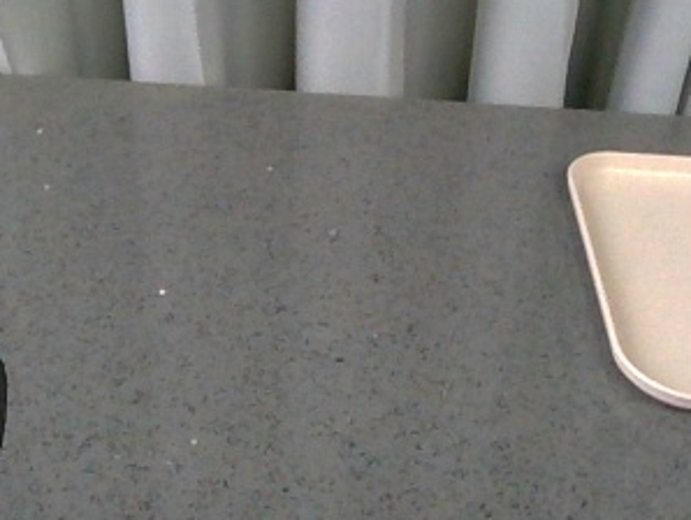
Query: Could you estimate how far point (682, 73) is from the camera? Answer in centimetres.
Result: 65.2 centimetres
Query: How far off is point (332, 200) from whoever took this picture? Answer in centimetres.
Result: 56.5 centimetres
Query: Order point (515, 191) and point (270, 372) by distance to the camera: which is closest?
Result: Point (270, 372)
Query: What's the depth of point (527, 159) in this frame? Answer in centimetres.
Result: 62.0 centimetres
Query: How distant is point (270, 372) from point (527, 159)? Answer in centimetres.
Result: 26.7 centimetres
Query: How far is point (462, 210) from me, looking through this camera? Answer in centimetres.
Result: 56.5 centimetres
